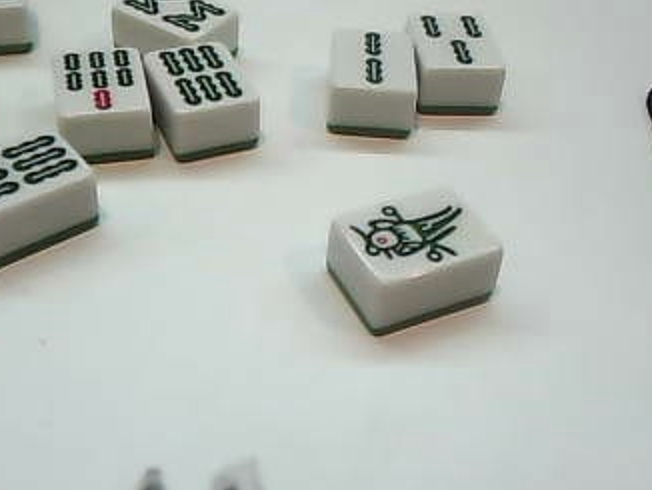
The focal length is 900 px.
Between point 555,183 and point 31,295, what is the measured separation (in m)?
0.188

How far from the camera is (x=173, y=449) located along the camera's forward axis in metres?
0.242

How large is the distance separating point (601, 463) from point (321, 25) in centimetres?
23.8

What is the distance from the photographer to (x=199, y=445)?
9.59 inches

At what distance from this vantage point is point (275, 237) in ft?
0.995

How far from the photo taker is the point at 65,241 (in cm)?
29.5

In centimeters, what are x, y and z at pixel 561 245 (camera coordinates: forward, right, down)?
(31.1, 7.9, 0.0)

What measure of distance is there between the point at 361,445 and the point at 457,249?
0.065 metres

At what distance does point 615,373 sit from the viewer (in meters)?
0.273

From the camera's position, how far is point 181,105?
31.8 centimetres

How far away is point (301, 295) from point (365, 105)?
0.091 meters

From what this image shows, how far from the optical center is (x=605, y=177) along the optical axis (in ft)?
1.118

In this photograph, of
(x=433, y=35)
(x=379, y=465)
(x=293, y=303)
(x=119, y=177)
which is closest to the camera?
(x=379, y=465)

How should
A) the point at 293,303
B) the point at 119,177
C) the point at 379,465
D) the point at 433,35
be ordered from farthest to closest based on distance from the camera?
the point at 433,35
the point at 119,177
the point at 293,303
the point at 379,465

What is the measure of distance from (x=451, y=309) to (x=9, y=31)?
0.717 feet

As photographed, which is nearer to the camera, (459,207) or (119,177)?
(459,207)

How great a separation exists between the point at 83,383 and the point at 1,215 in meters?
0.060

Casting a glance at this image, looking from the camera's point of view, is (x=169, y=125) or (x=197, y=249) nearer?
(x=197, y=249)

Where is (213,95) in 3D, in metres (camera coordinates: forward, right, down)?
(0.325, -0.041, -0.054)

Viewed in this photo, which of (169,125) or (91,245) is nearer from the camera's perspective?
(91,245)

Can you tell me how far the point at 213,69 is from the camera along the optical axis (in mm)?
337

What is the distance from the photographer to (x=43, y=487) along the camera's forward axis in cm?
23.1

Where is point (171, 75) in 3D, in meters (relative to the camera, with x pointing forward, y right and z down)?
(0.332, -0.058, -0.063)
